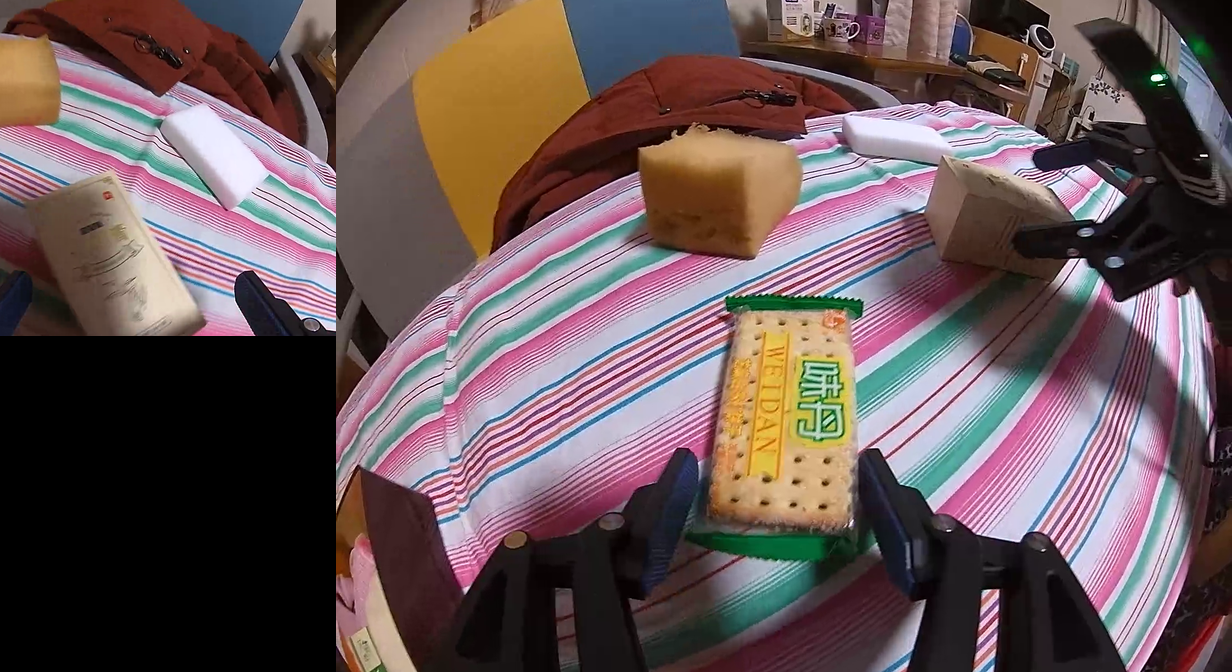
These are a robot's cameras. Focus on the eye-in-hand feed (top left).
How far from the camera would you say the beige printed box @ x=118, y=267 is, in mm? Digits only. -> 100
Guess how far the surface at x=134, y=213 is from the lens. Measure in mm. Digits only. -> 118
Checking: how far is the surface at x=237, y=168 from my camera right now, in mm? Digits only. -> 205
